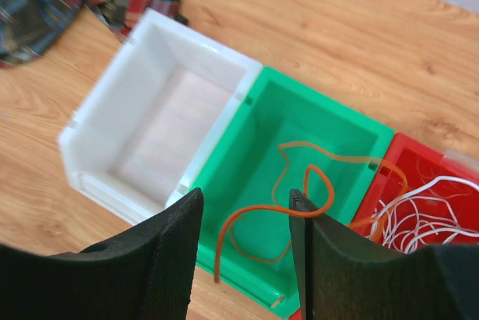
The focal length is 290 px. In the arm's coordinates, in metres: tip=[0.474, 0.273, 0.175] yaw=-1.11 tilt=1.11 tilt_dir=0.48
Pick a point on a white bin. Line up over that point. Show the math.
White bin: pixel (140, 136)
Where the gripper would land: (258, 212)
Offset right in the image ~ -0.131 m
Offset up in the image ~ 0.082 m
Image right, in the arm's axes = (cos(yaw), sin(yaw)) = (cos(-1.11), sin(-1.11)) = (0.445, -0.896)
Image up, in the arm's axes = (-sin(yaw), cos(yaw)) = (0.896, 0.445)
Move = offset right * image right + offset up * image up = -0.131 * (0.445, -0.896) + 0.082 * (0.896, 0.445) = (0.015, 0.154) m
Goal = tip + move = (0.474, 0.273) + (0.015, 0.154) = (0.489, 0.427) m
Length of the move = sqrt(0.015**2 + 0.154**2) = 0.155 m
Lined up before moving (within 0.02 m)? 0.155 >= 0.02, so no
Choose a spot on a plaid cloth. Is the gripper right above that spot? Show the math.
Plaid cloth: pixel (22, 25)
Where the gripper would land: (258, 212)
Offset right in the image ~ -0.268 m
Offset up in the image ~ 0.209 m
Image right, in the arm's axes = (cos(yaw), sin(yaw)) = (cos(-1.11), sin(-1.11)) = (0.445, -0.896)
Image up, in the arm's axes = (-sin(yaw), cos(yaw)) = (0.896, 0.445)
Move = offset right * image right + offset up * image up = -0.268 * (0.445, -0.896) + 0.209 * (0.896, 0.445) = (0.068, 0.333) m
Goal = tip + move = (0.474, 0.273) + (0.068, 0.333) = (0.542, 0.606) m
Length of the move = sqrt(0.068**2 + 0.333**2) = 0.340 m
Lined up (within 0.02 m)? 0.340 >= 0.02, so no
